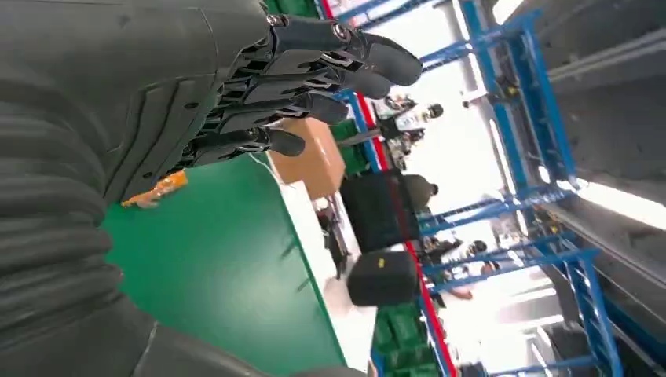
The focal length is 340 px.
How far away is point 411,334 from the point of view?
2.529 metres
